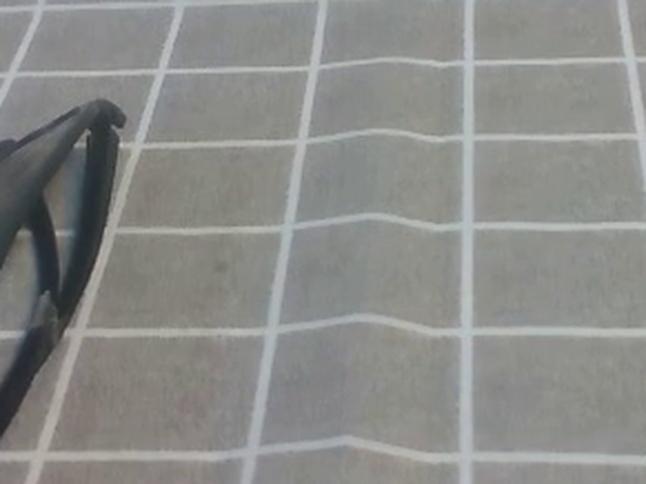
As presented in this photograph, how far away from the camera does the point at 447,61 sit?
0.420 meters

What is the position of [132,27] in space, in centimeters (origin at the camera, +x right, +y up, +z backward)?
(-6.4, 7.2, -44.8)

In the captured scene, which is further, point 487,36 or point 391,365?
point 487,36

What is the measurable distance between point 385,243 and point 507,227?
1.30 inches

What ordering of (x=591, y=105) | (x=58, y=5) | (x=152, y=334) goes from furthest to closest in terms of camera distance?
(x=58, y=5) > (x=591, y=105) > (x=152, y=334)

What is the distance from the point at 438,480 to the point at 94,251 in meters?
0.119

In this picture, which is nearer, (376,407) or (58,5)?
(376,407)

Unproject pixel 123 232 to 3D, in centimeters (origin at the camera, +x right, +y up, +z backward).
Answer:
(-5.4, 0.3, -36.4)

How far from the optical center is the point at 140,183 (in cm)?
38.1

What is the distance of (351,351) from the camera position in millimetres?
322

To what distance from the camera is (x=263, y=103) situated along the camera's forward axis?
1.339 ft

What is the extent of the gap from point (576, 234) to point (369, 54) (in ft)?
0.355

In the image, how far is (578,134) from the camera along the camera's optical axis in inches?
15.18

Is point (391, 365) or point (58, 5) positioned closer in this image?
point (391, 365)

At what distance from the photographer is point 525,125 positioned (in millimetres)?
390

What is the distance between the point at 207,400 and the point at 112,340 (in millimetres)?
33

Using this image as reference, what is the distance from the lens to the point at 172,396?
0.315 meters

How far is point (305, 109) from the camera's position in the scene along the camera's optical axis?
0.404 meters

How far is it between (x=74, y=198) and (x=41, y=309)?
0.046m

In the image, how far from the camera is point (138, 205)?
1.221ft

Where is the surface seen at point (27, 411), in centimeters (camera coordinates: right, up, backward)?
(-6.9, -4.0, -31.4)

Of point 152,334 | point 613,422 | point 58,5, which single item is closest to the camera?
point 613,422
